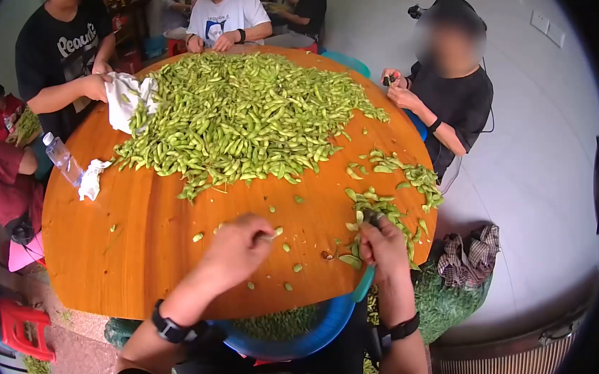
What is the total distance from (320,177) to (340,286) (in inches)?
9.38

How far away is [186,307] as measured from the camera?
21.0cm

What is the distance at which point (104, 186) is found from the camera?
0.38 m

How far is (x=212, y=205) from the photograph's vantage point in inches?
16.27

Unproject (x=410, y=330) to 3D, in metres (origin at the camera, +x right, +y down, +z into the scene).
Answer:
(0.184, 0.227, 0.260)

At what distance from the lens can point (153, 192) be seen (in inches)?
15.96

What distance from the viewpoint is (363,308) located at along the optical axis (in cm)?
49.8

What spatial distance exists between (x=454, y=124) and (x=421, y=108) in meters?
0.14

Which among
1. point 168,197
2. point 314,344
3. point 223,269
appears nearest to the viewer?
point 223,269

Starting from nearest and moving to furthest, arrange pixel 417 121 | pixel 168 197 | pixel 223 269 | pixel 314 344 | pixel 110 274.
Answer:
pixel 223 269
pixel 110 274
pixel 168 197
pixel 314 344
pixel 417 121

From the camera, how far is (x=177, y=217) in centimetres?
38.4

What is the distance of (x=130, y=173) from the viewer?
41.9 centimetres

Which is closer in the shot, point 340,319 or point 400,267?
point 400,267

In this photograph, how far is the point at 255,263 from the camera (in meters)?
0.27

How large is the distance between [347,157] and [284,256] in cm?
29.3

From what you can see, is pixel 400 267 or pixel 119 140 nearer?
pixel 400 267

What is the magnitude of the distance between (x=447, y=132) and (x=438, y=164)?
0.683 feet

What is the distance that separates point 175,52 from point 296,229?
3.15 metres

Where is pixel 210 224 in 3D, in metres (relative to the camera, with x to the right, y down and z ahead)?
(-0.167, 0.071, 0.386)

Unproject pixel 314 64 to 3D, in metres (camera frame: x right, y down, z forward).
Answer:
(0.074, -0.518, 0.824)

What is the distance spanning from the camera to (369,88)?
0.79 meters

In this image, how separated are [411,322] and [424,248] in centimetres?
20.4

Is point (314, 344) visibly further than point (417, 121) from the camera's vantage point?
No
